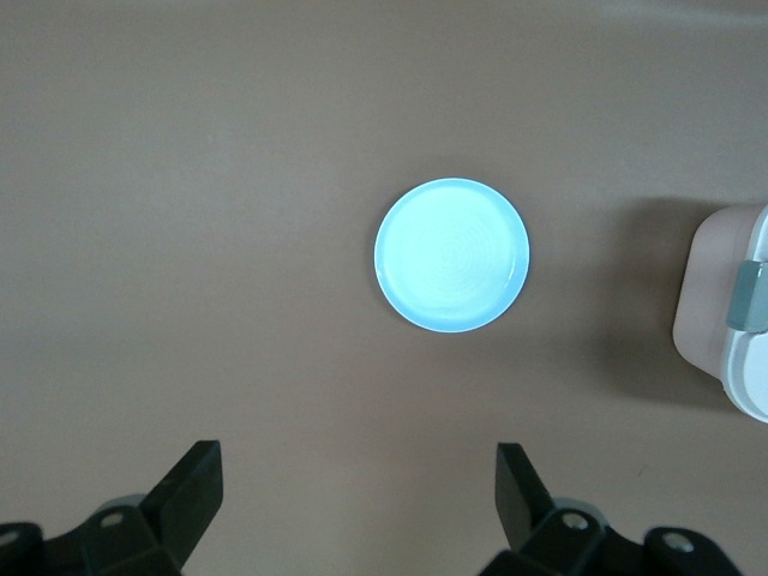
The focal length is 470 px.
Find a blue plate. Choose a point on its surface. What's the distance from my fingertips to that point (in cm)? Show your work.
Where the fingertips would meet: at (358, 469), depth ≈ 16.4 cm
Blue plate: at (451, 252), depth ≈ 57.1 cm
Ahead = object depth - fingertip depth = 57.1 - 16.4 = 40.7 cm
Right of the fingertips ≈ 8.9 cm
Down from the fingertips ≈ -11.2 cm
Distance = sqrt(ahead^2 + right^2 + down^2) = sqrt(40.7^2 + 8.9^2 + (-11.2)^2) = 43.1 cm
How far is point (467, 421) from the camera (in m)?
0.61
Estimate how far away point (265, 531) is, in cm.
63.5
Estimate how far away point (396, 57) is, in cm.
54.6
